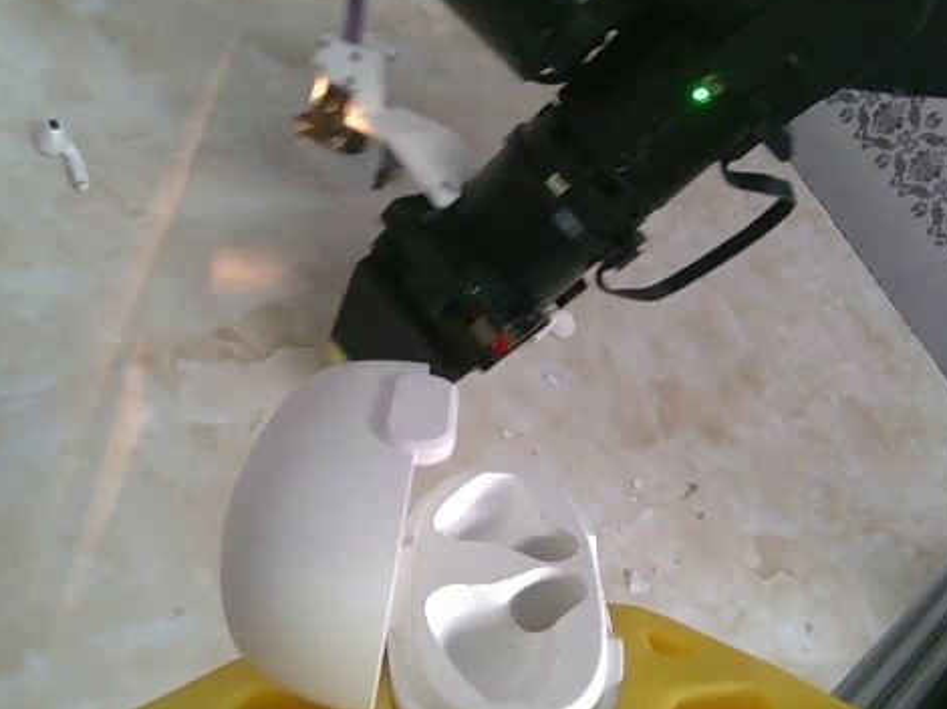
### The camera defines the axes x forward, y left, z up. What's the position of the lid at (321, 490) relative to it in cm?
[6.5, 1.4, -1.0]

